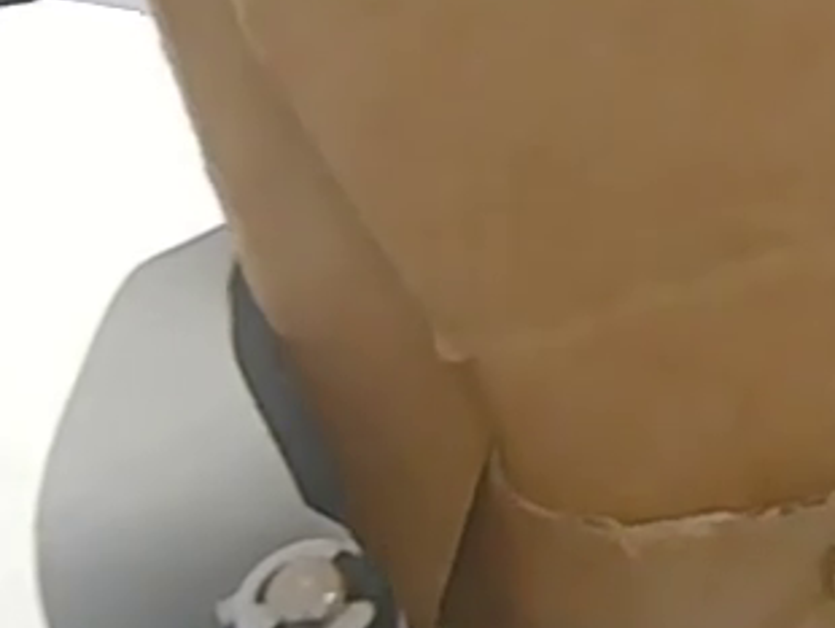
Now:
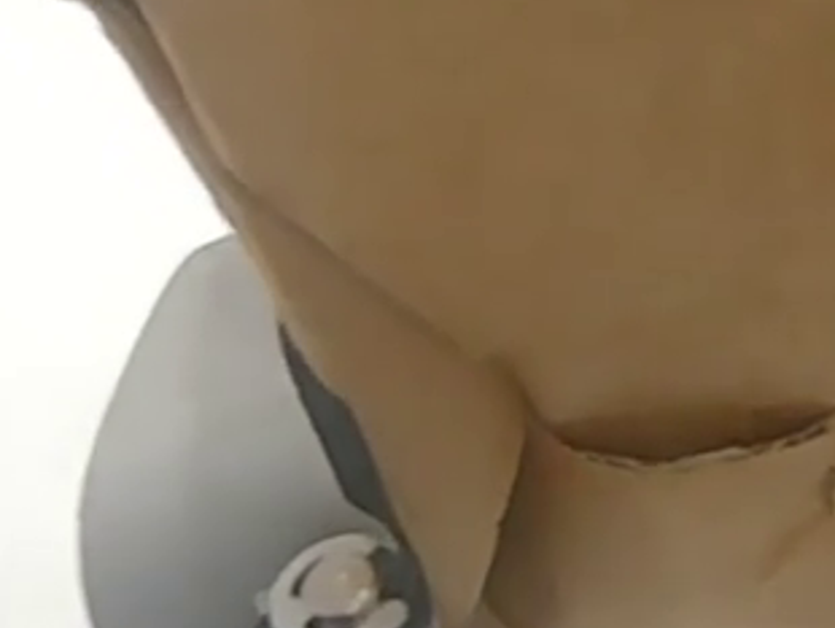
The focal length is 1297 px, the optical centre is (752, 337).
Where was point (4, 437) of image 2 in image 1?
out of view
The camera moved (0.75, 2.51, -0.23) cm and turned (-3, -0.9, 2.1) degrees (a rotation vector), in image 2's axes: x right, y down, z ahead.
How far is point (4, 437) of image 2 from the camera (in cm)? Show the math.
Match in image 1: out of view, so can't triangulate
Depth by eye ≈ 35.1 cm
